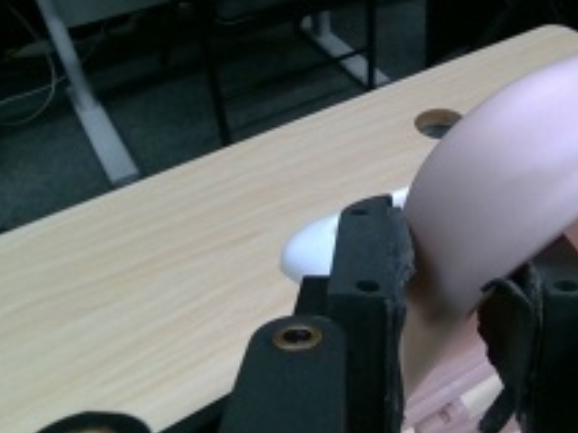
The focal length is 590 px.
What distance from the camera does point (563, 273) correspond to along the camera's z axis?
0.077 m

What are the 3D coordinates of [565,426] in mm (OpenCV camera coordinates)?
(38, 29, 75)

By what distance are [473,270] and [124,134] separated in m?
1.731

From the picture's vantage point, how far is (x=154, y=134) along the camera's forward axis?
1.723 m

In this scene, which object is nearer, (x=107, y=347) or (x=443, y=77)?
(x=107, y=347)

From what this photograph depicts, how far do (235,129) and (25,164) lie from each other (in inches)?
21.43

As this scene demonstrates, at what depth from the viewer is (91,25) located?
199.2cm

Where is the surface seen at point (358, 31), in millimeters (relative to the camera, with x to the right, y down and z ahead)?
(244, -645, 2049)

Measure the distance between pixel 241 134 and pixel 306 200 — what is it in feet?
3.969

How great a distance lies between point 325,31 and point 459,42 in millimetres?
577

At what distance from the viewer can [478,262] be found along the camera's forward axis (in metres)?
0.085

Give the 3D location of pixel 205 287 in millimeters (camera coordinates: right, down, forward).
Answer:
(-57, 51, 437)

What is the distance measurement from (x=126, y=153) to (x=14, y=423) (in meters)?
1.297

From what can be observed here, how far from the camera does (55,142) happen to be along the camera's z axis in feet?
5.695

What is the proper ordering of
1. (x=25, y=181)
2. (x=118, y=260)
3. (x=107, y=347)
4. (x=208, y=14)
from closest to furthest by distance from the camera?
(x=107, y=347) → (x=118, y=260) → (x=208, y=14) → (x=25, y=181)

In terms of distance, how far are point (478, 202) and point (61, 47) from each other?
171.4 cm

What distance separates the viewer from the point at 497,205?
0.271ft

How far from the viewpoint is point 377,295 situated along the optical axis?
0.075 metres

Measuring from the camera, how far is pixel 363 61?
1.878 m

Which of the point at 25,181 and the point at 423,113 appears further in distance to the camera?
the point at 25,181

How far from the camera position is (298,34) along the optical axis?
81.33 inches

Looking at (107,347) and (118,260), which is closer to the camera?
(107,347)

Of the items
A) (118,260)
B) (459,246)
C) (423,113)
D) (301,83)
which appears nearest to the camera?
(459,246)
